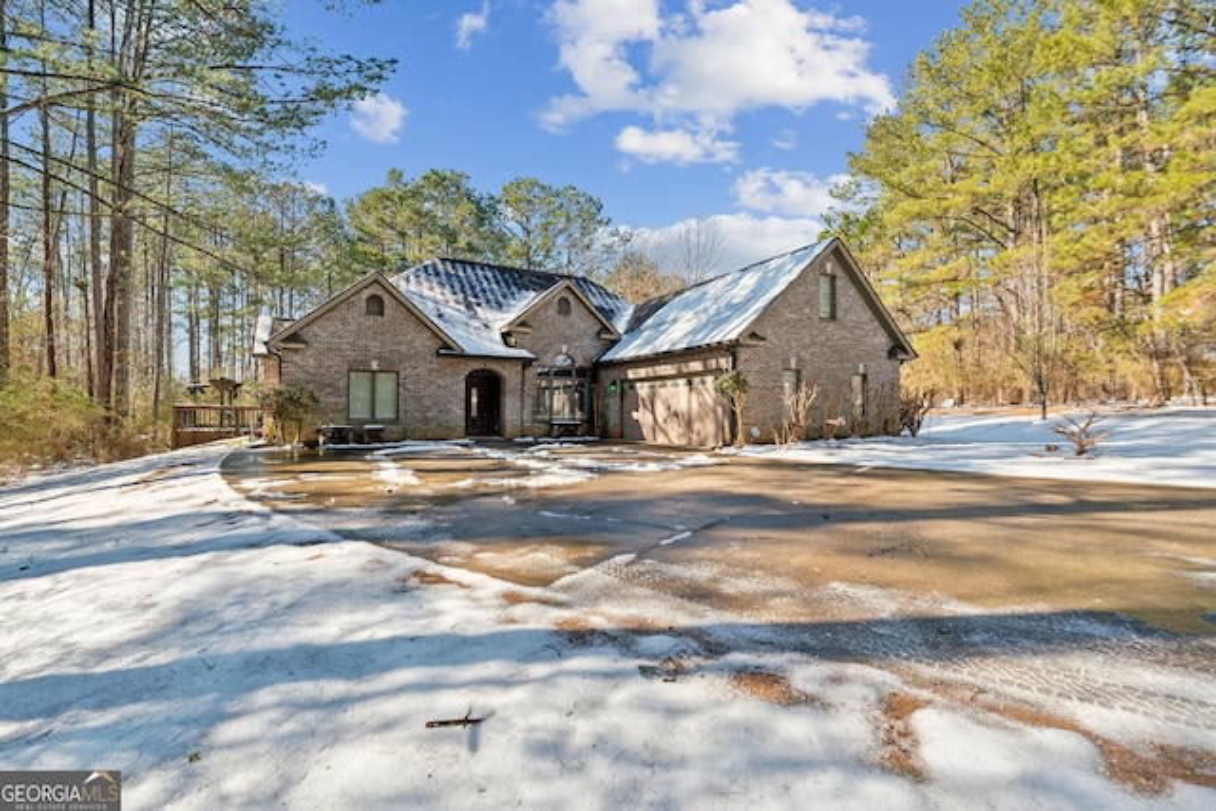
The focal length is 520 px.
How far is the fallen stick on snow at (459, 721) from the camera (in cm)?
199.1
